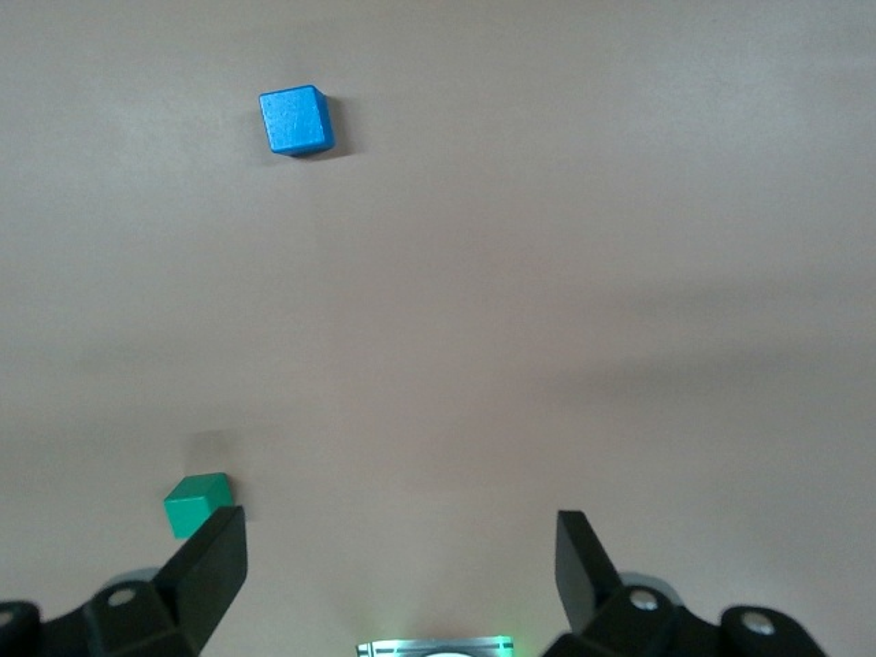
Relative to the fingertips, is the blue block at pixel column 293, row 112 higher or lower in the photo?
higher
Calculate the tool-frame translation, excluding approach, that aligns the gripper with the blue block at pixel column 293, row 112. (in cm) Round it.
left: 11 / up: 21
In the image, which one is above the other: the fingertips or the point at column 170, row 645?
the fingertips
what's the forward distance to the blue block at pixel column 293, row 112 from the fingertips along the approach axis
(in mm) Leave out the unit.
322
